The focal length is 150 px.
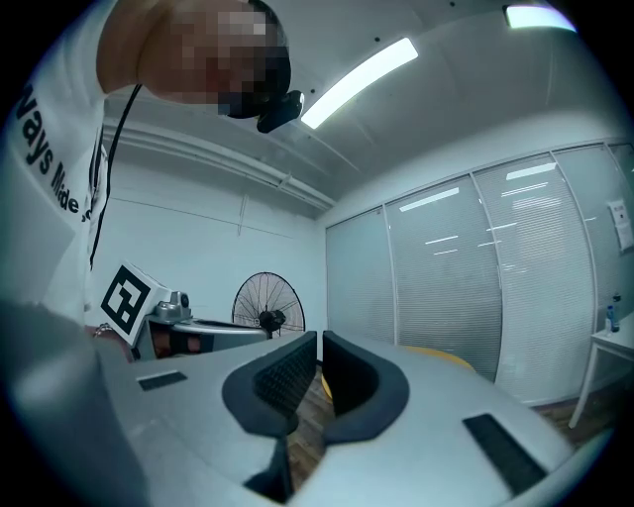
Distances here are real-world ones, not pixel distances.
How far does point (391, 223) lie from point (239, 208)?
2.07 m

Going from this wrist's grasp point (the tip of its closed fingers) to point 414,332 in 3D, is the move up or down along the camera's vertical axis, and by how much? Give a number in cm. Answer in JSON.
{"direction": "down", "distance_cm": 76.5}

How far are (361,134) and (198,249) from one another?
289.2 centimetres

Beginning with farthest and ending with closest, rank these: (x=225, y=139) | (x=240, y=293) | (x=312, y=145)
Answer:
1. (x=312, y=145)
2. (x=225, y=139)
3. (x=240, y=293)

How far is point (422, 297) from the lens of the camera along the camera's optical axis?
136.5cm

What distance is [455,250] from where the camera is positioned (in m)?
1.19

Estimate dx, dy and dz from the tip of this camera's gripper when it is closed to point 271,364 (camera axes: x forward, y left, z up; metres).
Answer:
(-0.044, 0.016, 0.000)

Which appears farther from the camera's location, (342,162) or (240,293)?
(342,162)

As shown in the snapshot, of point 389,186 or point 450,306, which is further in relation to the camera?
point 389,186

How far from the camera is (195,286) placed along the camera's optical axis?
4.569 feet

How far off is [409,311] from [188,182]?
3127mm

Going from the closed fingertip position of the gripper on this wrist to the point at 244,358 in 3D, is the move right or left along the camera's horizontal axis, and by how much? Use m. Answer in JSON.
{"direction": "left", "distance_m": 0.031}

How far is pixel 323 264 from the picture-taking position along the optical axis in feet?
8.20

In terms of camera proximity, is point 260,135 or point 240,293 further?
point 260,135

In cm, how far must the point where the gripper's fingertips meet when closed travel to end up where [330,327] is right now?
233.0

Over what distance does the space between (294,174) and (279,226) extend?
3.386 feet

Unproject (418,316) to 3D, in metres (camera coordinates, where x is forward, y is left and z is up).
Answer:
(1.355, -1.048, -0.641)

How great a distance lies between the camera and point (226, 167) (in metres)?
1.52

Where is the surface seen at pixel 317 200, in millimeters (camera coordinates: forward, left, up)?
(2408, 33, 924)

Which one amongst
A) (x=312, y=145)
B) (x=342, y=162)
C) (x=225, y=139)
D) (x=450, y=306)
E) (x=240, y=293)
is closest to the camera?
(x=240, y=293)

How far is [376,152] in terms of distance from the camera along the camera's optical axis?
203.0 cm

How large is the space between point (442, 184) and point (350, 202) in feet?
4.38

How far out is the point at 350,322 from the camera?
76.78 inches

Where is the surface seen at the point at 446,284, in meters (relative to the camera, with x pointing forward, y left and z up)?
(1.211, -1.255, -0.285)

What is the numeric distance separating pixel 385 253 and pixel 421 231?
0.50 meters

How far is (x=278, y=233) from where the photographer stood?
2262mm

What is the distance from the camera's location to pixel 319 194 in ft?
7.46
